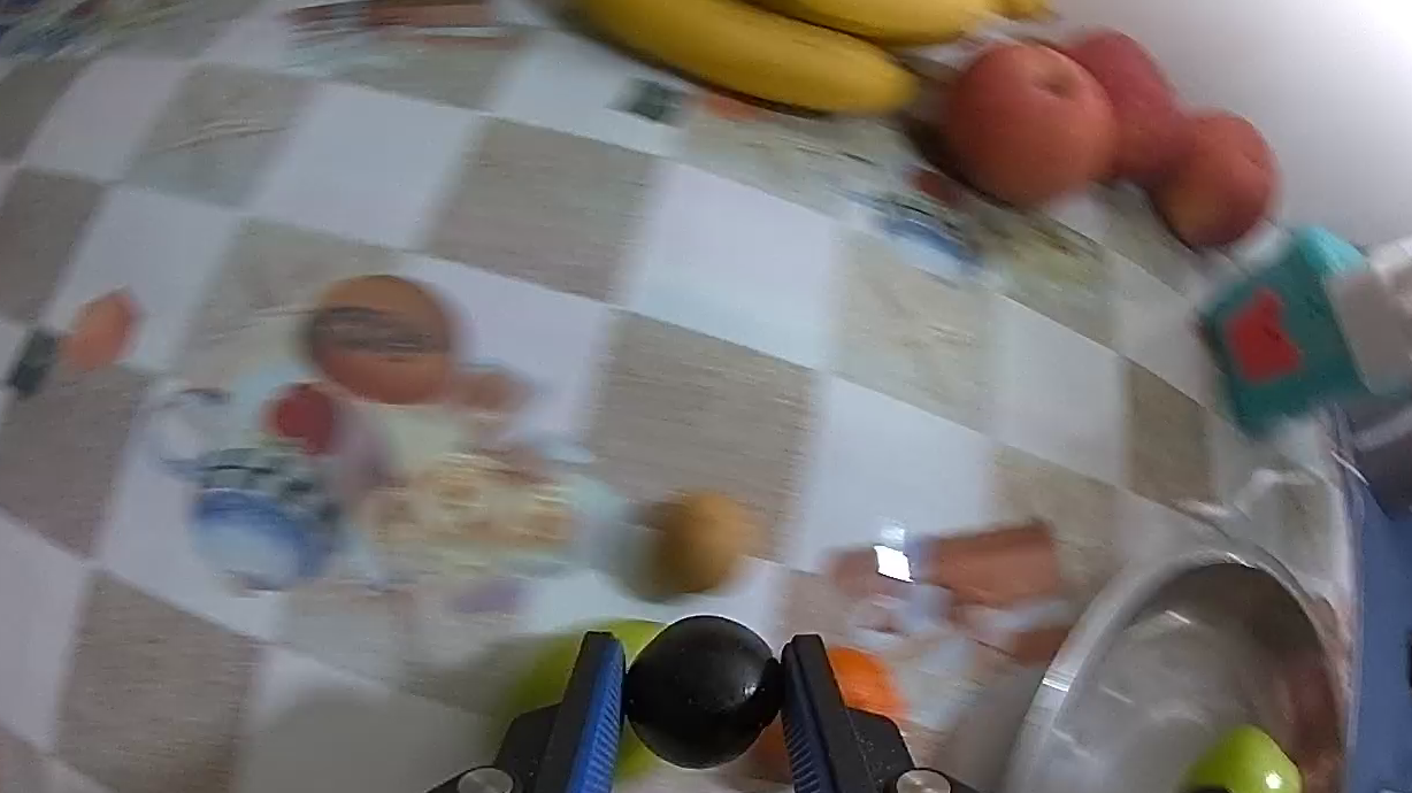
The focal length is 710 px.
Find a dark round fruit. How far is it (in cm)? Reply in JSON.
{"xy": [704, 687], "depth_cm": 11.3}
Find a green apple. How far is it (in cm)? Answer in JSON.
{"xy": [1246, 764], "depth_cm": 12.2}
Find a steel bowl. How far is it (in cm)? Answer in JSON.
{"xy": [1196, 645], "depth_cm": 22.7}
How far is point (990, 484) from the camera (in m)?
0.224
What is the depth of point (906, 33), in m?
0.226
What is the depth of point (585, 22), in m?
0.249
